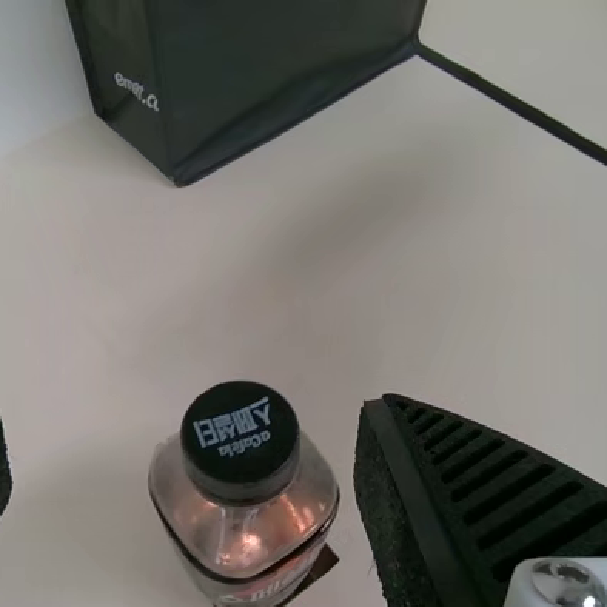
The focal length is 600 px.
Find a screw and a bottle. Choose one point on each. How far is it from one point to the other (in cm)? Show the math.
Screw: pixel (566, 584), depth ≈ 6.6 cm
Bottle: pixel (244, 492), depth ≈ 18.8 cm
Gap in the image plane ≈ 3.5 cm
Depth gap = 18.8 - 6.6 = 12.2 cm
Distance = √(gap in the image plane² + depth gap²) = √(3.5² + 12.2²) = 12.7 cm
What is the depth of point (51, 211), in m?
0.484
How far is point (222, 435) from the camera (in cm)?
19.1
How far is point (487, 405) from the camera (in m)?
0.378
